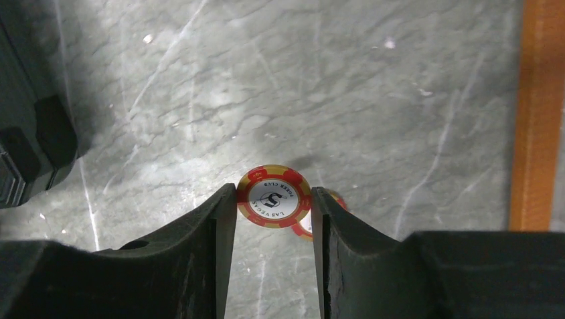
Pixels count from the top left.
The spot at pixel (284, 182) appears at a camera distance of 141 mm.
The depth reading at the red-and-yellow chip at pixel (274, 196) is 145 mm.
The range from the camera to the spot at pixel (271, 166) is 140 mm.
